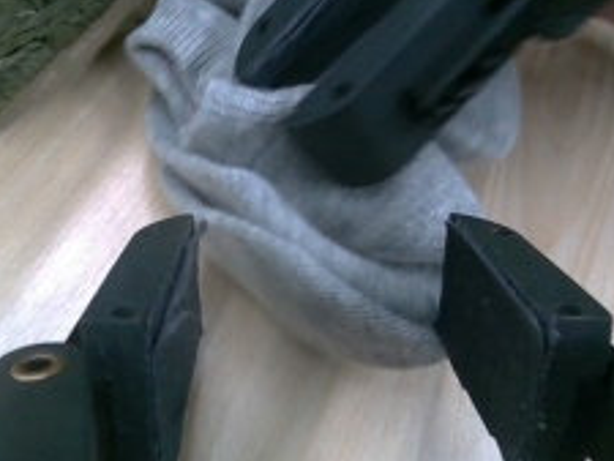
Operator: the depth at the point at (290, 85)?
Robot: 9.4 cm
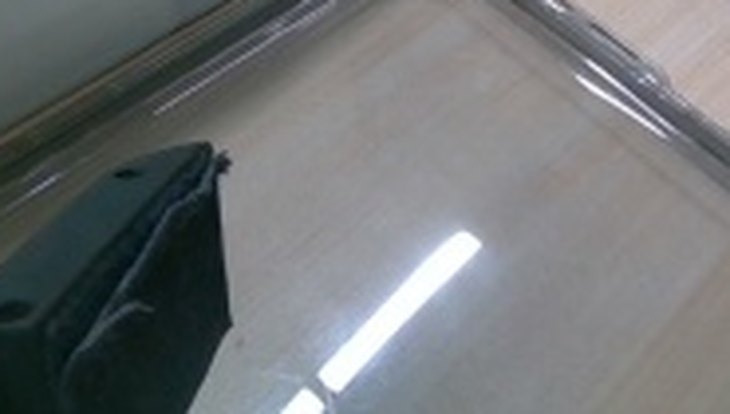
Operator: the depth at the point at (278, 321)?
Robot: 15.7 cm
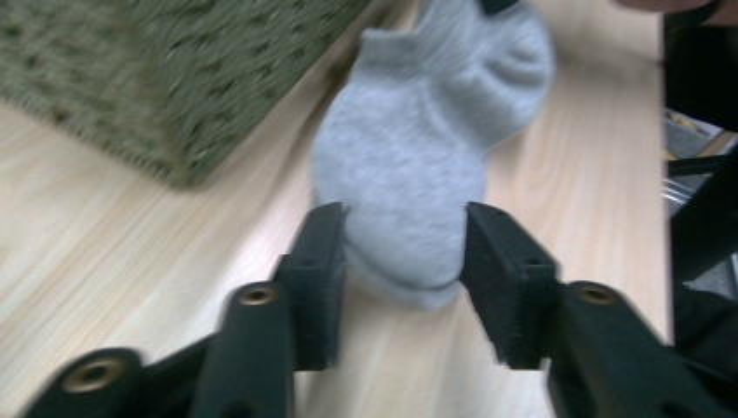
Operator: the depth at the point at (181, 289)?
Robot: 12.9 cm
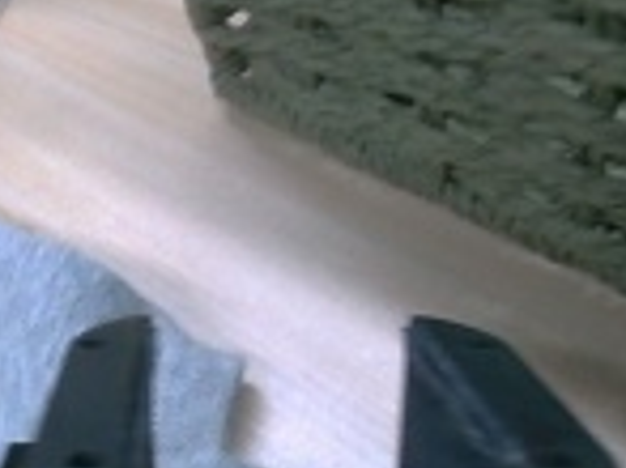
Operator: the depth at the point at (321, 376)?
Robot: 15.7 cm
